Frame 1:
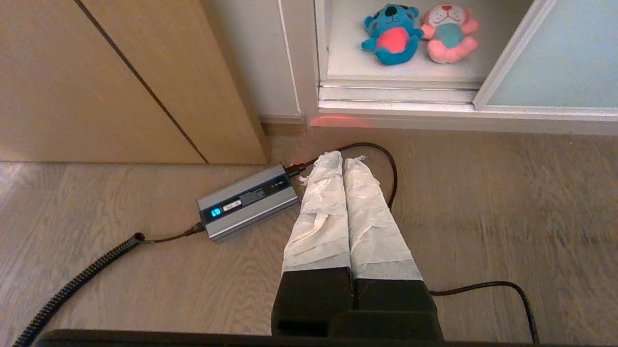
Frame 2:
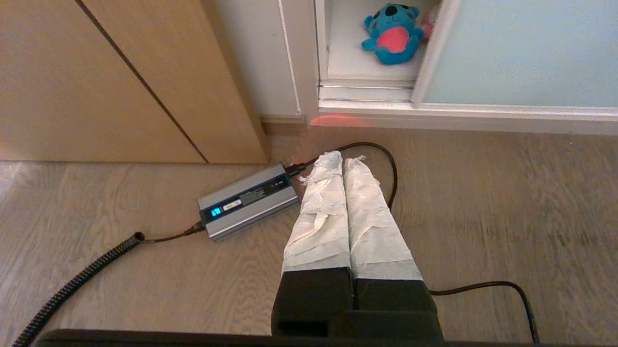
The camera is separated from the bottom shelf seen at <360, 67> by 0.853 meters.
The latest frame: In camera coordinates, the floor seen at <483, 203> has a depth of 0.757 meters.
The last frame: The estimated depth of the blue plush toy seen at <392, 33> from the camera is 0.794 meters.
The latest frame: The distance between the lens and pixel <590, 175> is 0.767 meters.
